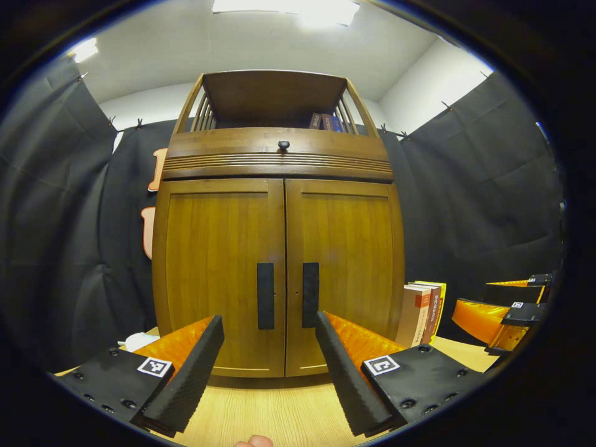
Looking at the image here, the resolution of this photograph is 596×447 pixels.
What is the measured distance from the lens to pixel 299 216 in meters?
0.416

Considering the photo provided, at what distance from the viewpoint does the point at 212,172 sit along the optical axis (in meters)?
0.394

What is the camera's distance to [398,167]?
3.746 ft

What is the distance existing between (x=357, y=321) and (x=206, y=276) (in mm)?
366

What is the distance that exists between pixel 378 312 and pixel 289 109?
955 millimetres

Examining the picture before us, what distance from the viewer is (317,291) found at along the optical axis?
362 mm

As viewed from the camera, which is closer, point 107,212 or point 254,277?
point 254,277

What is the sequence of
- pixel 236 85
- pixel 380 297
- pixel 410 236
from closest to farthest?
pixel 380 297 < pixel 236 85 < pixel 410 236

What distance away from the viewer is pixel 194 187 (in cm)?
37.9

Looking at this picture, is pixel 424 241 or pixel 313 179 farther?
pixel 424 241

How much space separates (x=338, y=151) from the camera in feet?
1.497

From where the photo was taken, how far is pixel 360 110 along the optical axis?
53.5 cm

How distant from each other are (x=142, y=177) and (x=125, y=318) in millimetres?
854

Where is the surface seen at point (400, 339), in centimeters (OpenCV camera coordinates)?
(36.1, 42.5, 49.1)

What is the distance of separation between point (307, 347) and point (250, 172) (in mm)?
465

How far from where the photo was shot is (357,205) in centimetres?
44.7

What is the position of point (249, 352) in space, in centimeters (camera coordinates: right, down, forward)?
(-9.4, 32.9, 34.8)

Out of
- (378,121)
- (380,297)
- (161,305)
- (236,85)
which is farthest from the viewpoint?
(378,121)

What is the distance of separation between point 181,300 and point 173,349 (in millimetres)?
337

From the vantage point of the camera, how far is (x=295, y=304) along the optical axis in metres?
0.382

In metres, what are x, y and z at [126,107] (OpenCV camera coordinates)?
(-1.258, -1.056, 0.831)

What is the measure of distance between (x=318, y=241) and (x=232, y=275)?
0.195 meters
